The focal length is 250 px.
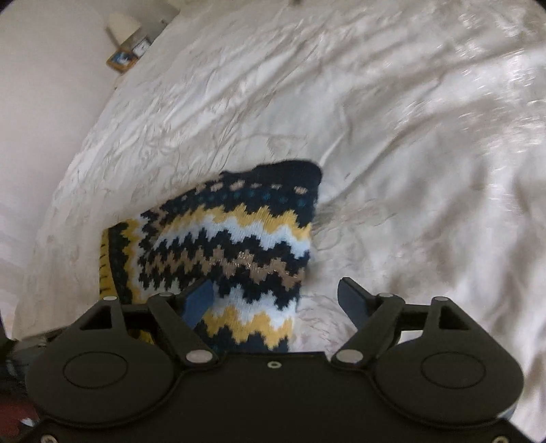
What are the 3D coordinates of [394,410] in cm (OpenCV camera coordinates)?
(2.4, 3.8, 3.7)

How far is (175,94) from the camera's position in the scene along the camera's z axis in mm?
407

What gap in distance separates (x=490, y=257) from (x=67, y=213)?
2.343ft

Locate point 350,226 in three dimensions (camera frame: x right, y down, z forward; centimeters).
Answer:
(5.4, 0.1, 17.6)

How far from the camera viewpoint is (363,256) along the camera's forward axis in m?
0.165

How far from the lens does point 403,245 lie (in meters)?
0.154

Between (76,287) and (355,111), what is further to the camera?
(76,287)

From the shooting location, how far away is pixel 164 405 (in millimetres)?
39

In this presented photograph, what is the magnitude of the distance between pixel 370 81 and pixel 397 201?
0.449 ft

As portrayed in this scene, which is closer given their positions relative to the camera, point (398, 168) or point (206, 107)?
point (398, 168)

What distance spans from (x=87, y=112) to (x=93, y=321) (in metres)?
1.704

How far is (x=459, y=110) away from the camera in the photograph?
158 mm

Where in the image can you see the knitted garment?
(232, 245)

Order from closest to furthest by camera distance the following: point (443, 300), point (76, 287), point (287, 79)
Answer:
point (443, 300) → point (287, 79) → point (76, 287)

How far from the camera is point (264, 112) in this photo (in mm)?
263

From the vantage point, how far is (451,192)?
5.70 inches

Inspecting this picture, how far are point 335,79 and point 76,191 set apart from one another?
0.598 metres

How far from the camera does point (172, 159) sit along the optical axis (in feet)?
1.004
